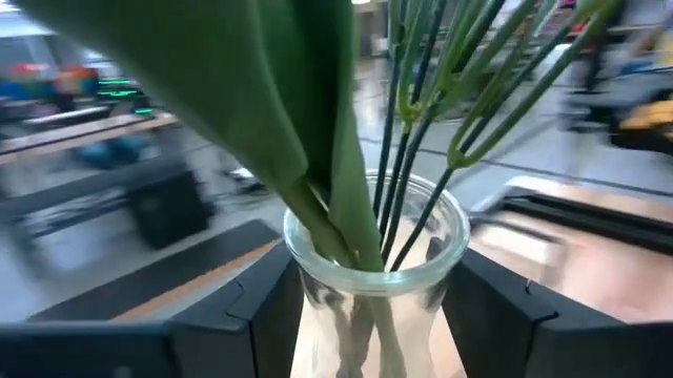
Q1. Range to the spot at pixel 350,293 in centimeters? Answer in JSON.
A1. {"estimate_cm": 8}

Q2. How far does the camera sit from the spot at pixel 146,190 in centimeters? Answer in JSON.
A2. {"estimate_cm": 218}

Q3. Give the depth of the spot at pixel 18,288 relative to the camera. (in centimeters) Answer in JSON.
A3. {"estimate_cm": 198}

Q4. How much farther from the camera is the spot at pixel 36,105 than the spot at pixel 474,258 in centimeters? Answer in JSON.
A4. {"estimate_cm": 216}

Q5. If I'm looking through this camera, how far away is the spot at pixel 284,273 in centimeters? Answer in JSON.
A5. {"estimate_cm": 8}

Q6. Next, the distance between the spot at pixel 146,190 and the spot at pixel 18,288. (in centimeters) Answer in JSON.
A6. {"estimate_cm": 89}

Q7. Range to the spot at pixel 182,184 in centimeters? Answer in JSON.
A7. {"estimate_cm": 231}

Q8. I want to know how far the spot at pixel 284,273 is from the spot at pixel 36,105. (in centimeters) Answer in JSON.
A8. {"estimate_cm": 302}

